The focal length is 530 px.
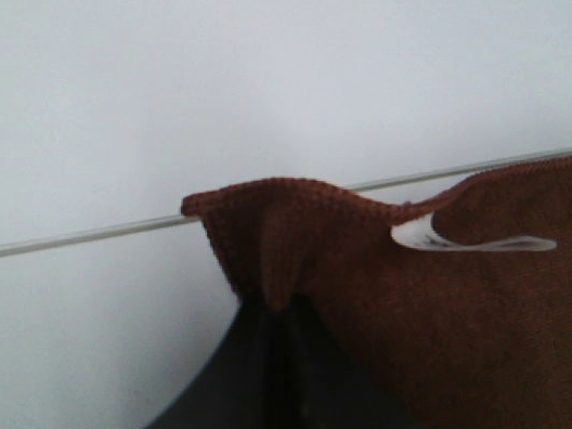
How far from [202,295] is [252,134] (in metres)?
0.07

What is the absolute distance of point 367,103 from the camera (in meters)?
0.25

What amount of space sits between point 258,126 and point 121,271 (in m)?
0.09

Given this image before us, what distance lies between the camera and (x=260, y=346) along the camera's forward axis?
0.308 ft

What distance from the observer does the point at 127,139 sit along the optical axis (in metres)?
0.23

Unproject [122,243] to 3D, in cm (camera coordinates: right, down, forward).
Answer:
(-6.3, 1.1, 20.7)

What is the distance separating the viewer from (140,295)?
199mm

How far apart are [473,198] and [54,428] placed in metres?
0.17

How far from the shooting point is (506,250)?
212mm

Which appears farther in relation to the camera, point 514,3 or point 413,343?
point 514,3

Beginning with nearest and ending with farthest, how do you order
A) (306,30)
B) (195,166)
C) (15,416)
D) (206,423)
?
(206,423), (15,416), (195,166), (306,30)

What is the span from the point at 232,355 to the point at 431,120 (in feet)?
0.63

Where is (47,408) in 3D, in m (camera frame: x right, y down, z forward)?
(-0.079, 0.064, 0.178)

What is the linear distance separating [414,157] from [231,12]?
0.12m

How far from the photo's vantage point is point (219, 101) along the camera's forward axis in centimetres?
24.0

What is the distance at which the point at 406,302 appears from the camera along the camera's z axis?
0.19 m

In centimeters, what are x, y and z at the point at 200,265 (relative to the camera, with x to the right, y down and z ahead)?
(-3.3, 2.0, 20.7)

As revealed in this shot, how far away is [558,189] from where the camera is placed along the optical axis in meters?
0.23

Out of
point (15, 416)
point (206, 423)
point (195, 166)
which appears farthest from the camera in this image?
point (195, 166)

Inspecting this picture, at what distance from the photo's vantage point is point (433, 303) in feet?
0.64

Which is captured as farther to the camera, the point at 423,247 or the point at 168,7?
the point at 168,7

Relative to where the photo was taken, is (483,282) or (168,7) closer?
(483,282)

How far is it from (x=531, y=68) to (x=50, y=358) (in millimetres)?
256
